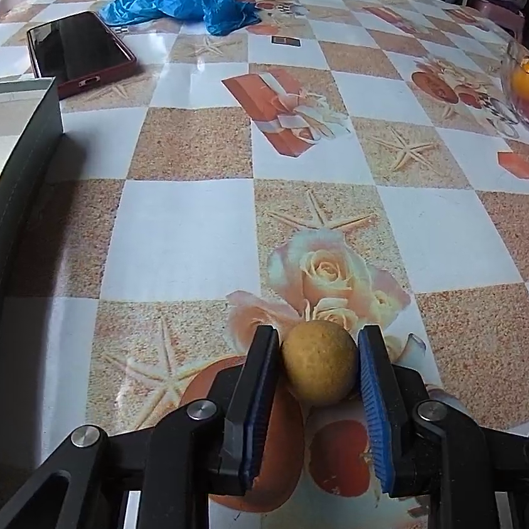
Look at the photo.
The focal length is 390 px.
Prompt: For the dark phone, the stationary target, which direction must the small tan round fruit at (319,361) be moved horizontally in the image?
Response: Left

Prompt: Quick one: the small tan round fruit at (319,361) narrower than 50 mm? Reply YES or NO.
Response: YES

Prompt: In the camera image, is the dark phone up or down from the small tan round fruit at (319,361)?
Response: Up

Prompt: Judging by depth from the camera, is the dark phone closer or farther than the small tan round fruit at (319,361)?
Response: Farther

